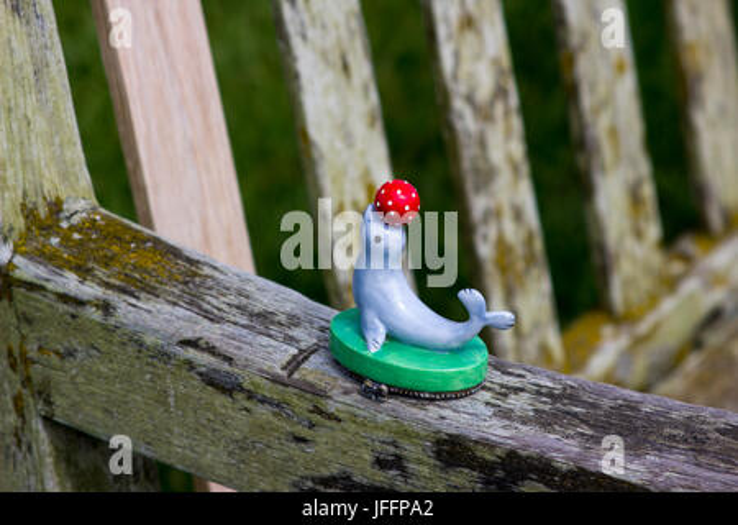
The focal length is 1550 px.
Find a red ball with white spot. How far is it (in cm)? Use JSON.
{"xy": [397, 202], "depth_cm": 57.5}
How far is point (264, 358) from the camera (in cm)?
58.3
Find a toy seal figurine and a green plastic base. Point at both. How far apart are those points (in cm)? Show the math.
Toy seal figurine: pixel (405, 319), depth ≈ 58.4 cm
Green plastic base: pixel (407, 360), depth ≈ 57.6 cm
Difference in the image plane ≈ 1.5 cm
Depth difference = 58.4 − 57.6 = 0.8 cm
Straight-line distance = √(difference in the image plane² + depth difference²) = √(1.5² + 0.8²) = 1.7 cm
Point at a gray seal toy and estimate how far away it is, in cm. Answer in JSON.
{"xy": [402, 301], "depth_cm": 58.5}
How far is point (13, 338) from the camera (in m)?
0.631
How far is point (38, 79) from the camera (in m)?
0.627
